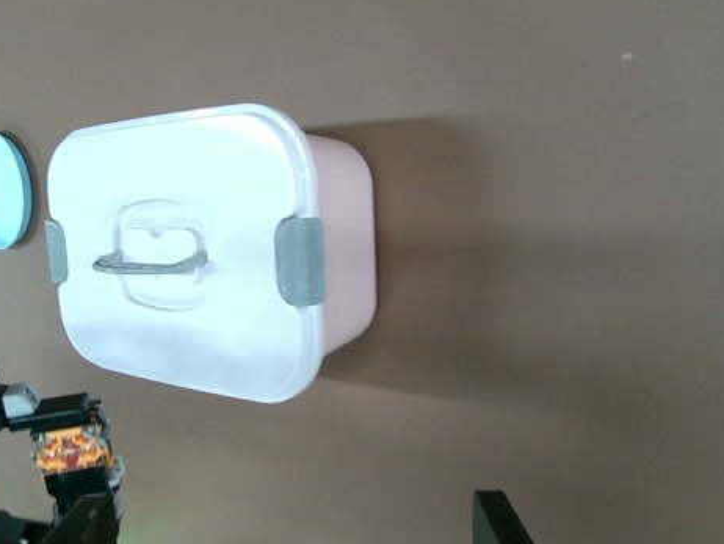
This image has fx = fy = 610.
Give the 3D distance separating pixel (527,281) and pixel (702,311). A rough figure will do. Tell me briefly. Measured in 3D, the distance from pixel (527,281) to pixel (702,311) is 13 cm.
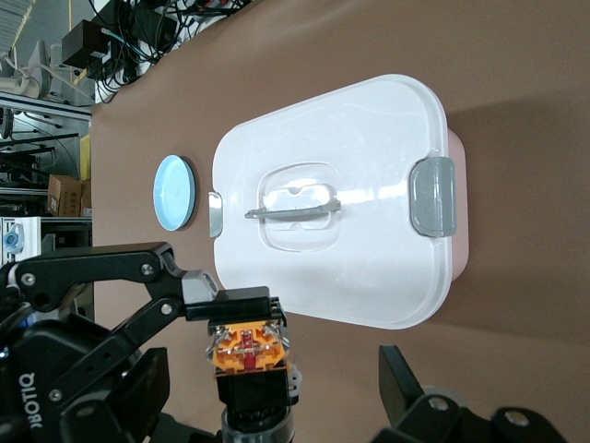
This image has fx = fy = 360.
Give the 3D distance separating pixel (185,281) and pixel (29,292). A rough figure will do. Tell me briefly. Measured in 3D, the distance from pixel (185,281) to pixel (29,292) is 6 cm.
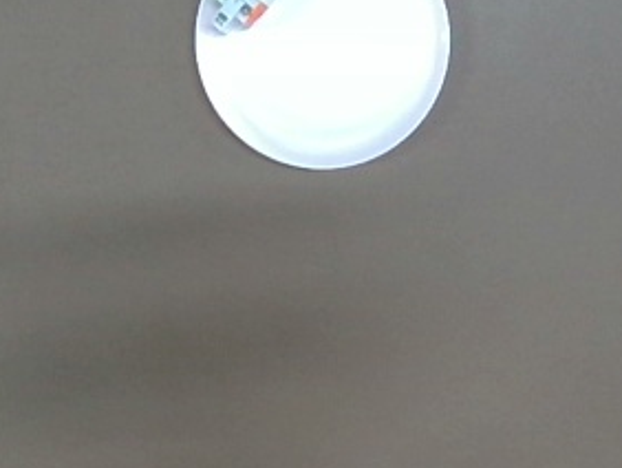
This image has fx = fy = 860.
Give the 3D distance separating pixel (1,228) and pixel (131,69). A rough figure will do. Tell me briefly. Measured in 3D, the distance from pixel (1,228) to pixel (131,69) is 16 cm.
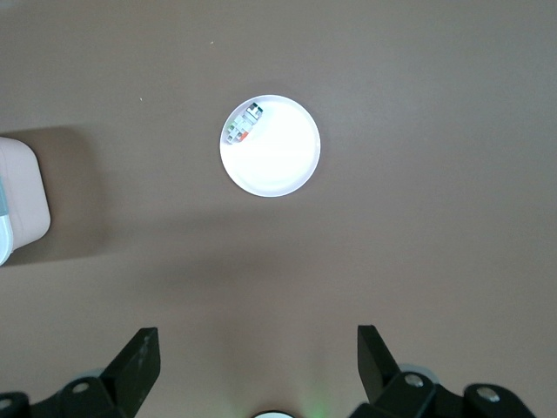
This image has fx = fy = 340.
Give the 3D distance separating pixel (336,92) and pixel (318,73). A rough figure will do. Tell me briefly. Measured in 3D, the distance from pixel (336,92) to pixel (318,73) is 5 cm.
